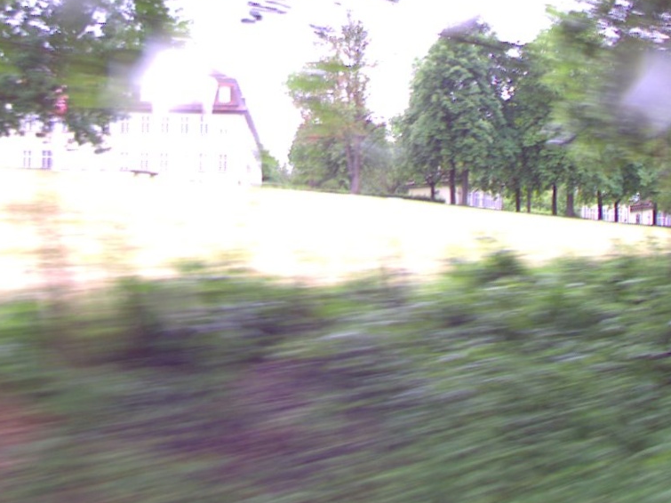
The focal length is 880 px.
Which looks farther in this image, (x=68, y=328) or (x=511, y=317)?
(x=511, y=317)

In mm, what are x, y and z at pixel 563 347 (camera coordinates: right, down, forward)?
(2054, 835, 8141)

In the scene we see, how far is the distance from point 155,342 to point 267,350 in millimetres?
959

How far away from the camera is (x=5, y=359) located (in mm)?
5363

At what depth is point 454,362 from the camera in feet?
24.6

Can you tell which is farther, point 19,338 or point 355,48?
point 355,48

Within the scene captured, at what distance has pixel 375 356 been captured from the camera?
6903mm

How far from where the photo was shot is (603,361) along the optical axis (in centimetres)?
781

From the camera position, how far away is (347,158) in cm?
7691

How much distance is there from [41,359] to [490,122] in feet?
226

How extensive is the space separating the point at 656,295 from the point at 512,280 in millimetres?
1762

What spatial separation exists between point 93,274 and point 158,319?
499 cm

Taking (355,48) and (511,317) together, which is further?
(355,48)

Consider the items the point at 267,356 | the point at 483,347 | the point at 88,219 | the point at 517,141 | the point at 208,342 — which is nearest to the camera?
the point at 208,342

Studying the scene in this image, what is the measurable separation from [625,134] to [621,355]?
20.9 feet

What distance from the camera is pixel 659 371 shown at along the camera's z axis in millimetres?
7701

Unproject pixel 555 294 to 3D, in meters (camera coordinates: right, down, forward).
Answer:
(2.19, 0.41, 8.96)

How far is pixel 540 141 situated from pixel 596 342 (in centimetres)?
6751

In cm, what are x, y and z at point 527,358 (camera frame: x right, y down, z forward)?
(148, 79, 693)

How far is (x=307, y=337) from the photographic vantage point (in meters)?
7.12

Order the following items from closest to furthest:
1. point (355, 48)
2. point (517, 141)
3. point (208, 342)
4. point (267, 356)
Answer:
1. point (208, 342)
2. point (267, 356)
3. point (355, 48)
4. point (517, 141)

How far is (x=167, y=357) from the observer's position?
6.53 meters

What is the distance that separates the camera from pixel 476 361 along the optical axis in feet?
24.0
